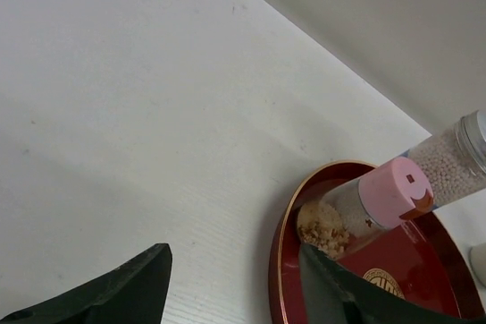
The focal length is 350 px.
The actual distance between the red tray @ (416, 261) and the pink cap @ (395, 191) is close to 0.208m.
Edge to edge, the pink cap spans 0.054m.
